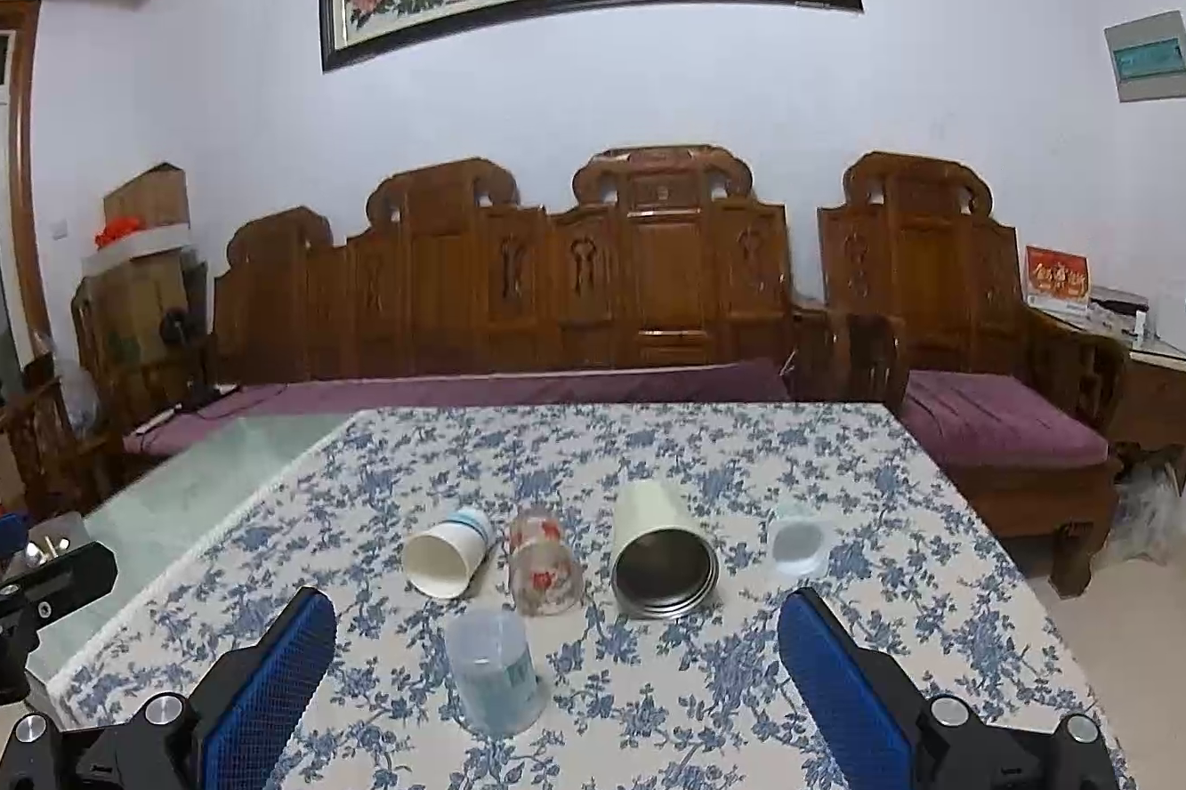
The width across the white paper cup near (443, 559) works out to 2.3 inches.
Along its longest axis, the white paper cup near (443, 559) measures 3.9 inches.
